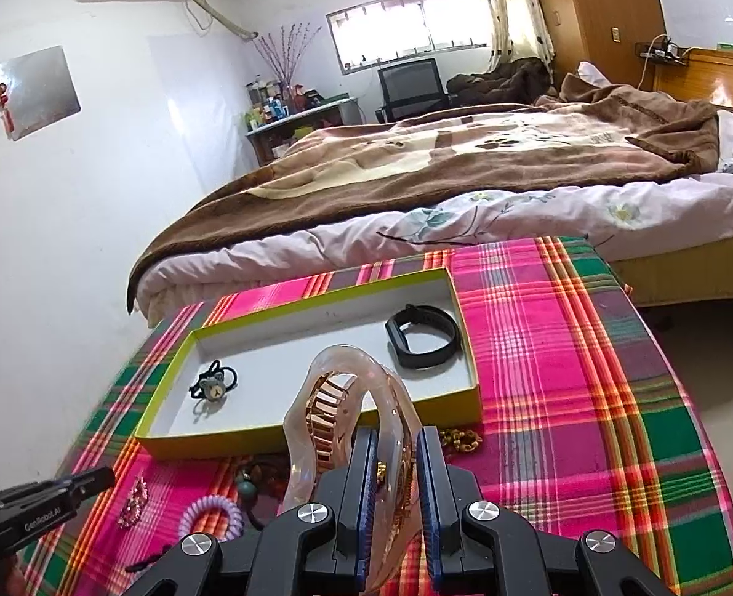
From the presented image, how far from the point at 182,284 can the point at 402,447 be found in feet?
2.80

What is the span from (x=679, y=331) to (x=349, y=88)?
8.797ft

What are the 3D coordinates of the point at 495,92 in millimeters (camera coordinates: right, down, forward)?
(768, -1311, 2018)

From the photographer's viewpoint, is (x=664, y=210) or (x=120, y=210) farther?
(x=120, y=210)

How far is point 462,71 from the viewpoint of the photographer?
2366 millimetres

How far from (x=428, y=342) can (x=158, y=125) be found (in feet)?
6.82

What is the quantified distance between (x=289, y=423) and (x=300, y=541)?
0.246 feet

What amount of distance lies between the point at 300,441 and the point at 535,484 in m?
0.14

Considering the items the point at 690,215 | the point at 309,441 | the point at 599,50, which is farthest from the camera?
the point at 599,50

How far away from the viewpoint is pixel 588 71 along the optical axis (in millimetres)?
1493

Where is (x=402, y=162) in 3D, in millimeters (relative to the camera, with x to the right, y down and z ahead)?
(101, -401, 1061)

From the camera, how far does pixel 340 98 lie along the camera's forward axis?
8.507 ft

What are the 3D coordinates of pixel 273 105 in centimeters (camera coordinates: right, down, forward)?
(-70.5, -145.1, 252.2)

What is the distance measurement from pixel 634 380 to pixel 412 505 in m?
0.20

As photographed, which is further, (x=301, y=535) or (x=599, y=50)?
(x=599, y=50)

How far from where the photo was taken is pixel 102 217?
135.1 centimetres

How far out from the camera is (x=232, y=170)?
2329mm

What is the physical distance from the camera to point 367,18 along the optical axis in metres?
2.33

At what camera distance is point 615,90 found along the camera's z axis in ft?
4.27

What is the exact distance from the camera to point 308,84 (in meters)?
2.62

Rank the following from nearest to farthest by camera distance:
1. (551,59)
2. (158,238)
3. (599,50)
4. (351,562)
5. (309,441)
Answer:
1. (351,562)
2. (309,441)
3. (158,238)
4. (599,50)
5. (551,59)

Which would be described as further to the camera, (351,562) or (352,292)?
(352,292)

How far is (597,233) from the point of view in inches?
22.67
